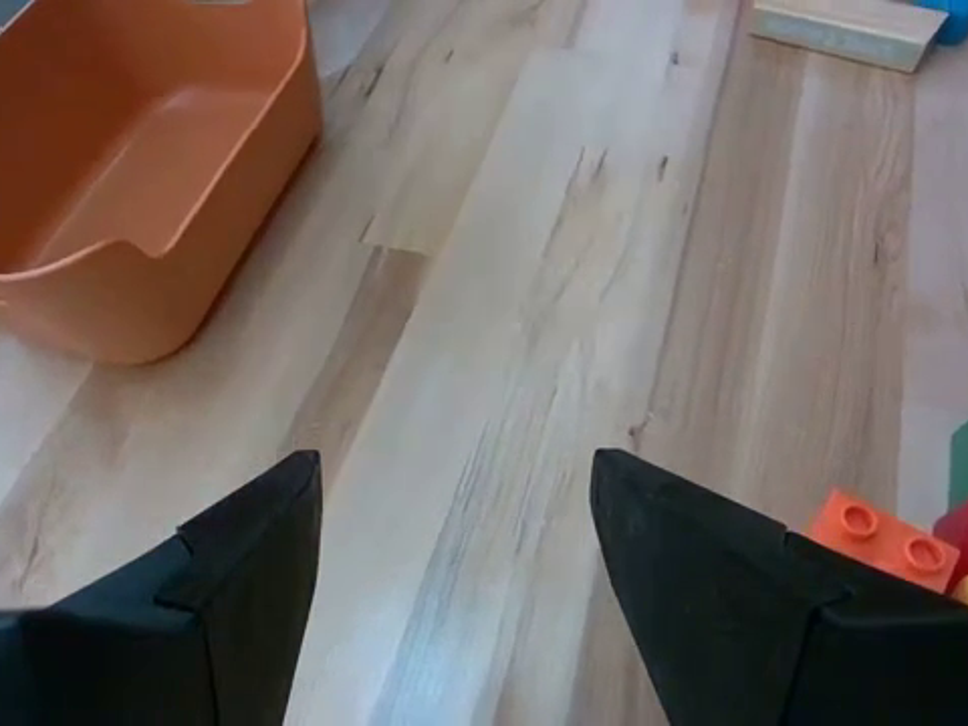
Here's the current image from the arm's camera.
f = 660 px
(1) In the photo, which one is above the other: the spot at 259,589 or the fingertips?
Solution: The fingertips.
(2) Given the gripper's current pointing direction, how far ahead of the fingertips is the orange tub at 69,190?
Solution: 264 millimeters.
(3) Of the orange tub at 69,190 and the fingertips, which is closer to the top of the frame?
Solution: The orange tub at 69,190.
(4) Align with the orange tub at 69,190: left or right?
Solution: Left.
